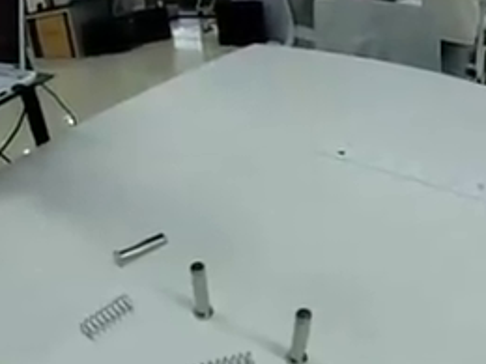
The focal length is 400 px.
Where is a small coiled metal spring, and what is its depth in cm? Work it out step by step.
Location: (118, 308)
Edge pixels: (82, 333), (132, 299)
Apparent size = √((132 − 82)² + (333 − 299)²) = 60 px
Actual size ≈ 5.6 cm
Distance from the camera = focal length × actual size ÷ apparent size = 400 × 5.6 ÷ 60 = 37.3 cm
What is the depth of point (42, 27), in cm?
459.0
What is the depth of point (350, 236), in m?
0.400
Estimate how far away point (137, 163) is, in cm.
58.7
